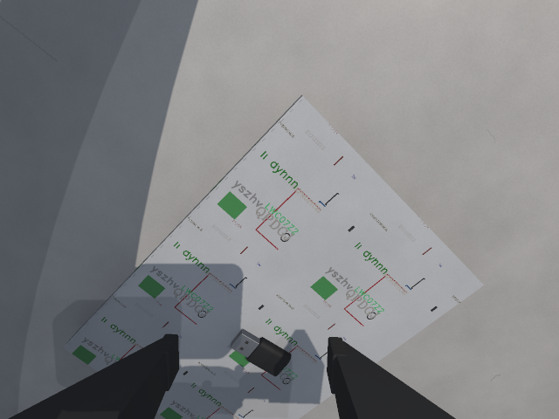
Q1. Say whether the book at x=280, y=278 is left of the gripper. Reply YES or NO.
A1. NO

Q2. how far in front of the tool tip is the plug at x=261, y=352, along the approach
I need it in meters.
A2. 0.044

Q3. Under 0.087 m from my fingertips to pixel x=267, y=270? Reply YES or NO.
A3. YES

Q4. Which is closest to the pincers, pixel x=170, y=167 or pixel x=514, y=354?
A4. pixel x=170, y=167

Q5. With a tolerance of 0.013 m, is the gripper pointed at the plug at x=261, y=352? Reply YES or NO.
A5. NO

